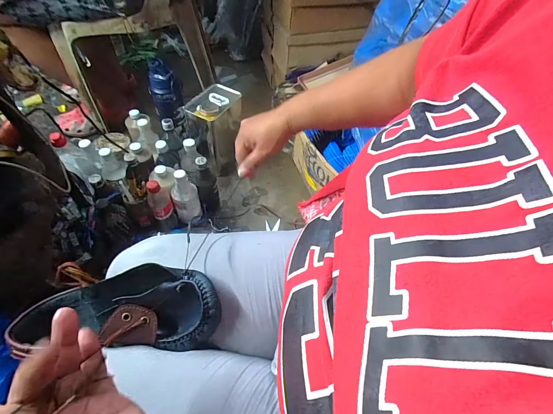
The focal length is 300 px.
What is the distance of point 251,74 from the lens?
1.41 metres

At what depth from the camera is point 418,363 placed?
0.393ft

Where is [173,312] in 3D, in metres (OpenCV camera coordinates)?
(-0.113, 0.116, 0.329)

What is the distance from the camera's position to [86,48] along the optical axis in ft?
3.58

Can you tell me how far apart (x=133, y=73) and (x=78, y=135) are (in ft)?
1.25

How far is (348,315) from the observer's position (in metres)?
0.16

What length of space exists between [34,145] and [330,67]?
34.66 inches

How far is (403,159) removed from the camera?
18.2cm

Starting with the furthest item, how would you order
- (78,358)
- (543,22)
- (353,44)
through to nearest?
(353,44) > (78,358) > (543,22)

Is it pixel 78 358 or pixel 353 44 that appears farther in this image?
pixel 353 44

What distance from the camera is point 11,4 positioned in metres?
0.70

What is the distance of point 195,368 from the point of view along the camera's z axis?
11.79 inches

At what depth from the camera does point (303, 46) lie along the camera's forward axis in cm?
98.2

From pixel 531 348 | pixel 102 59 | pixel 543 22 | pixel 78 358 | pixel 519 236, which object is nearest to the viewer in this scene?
pixel 531 348

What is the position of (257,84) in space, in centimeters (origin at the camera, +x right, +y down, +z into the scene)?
(-9.0, -59.0, 143.8)

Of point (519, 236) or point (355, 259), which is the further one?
point (355, 259)

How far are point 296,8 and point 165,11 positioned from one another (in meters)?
0.37

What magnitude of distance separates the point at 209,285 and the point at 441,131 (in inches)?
9.86

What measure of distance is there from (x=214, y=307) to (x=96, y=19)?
2.738 feet

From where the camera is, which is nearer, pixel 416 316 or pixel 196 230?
pixel 416 316

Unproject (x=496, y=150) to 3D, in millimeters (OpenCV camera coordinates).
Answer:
(113, -29, 154)

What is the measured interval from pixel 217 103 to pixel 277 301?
682mm

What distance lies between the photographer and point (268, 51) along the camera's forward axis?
120.6cm
